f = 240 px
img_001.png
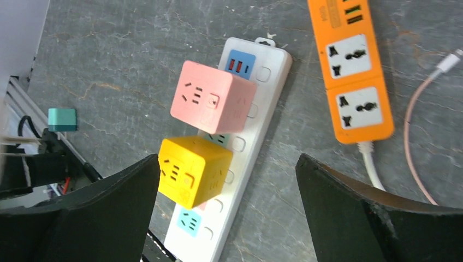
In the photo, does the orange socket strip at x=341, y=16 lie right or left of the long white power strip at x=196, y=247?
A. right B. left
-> A. right
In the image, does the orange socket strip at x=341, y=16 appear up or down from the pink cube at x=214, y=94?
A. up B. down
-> A. up
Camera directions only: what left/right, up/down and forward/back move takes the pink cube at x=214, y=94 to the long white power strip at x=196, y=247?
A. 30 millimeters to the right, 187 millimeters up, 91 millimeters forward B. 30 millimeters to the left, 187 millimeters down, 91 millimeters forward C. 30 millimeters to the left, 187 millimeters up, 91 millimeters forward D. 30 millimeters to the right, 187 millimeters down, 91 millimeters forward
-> B. 30 millimeters to the left, 187 millimeters down, 91 millimeters forward
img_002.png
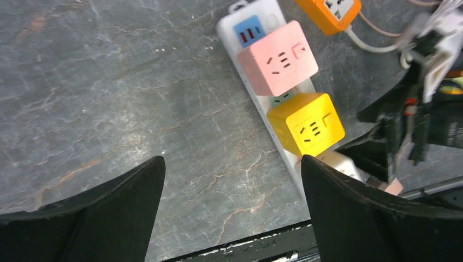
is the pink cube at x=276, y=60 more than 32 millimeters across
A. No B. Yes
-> B. Yes
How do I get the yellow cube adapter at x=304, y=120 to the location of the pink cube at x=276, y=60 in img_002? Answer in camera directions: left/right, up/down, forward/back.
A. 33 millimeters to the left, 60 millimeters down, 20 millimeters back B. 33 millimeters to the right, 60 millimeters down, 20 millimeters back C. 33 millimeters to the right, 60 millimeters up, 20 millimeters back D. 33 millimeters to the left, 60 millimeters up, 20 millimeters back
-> D. 33 millimeters to the left, 60 millimeters up, 20 millimeters back
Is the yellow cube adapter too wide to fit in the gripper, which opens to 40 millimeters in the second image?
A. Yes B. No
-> A. Yes
